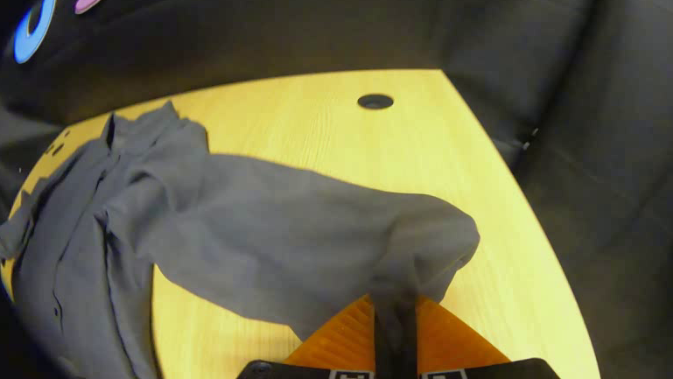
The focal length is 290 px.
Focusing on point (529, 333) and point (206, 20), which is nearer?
point (529, 333)

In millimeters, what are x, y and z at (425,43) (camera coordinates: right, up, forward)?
(142, 284, 403)

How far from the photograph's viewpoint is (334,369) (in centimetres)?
7.3

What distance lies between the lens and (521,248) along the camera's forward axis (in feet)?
0.589

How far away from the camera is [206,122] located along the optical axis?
0.390 meters

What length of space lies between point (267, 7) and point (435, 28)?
0.278 metres

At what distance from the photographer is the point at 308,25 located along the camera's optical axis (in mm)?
381

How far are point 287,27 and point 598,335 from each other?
0.860m

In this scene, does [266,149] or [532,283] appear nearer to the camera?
[532,283]

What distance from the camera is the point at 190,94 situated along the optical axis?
489mm

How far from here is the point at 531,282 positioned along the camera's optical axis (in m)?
0.157

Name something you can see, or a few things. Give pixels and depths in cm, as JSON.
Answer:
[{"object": "table", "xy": [387, 143], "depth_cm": 29.6}]

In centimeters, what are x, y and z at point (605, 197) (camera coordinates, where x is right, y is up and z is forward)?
(41.6, -2.2, 29.2)

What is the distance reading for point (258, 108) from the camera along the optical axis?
15.60 inches

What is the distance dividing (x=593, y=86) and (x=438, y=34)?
0.284 meters

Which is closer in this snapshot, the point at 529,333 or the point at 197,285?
the point at 529,333

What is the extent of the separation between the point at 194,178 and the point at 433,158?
243mm

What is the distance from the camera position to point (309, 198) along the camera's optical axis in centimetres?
24.0
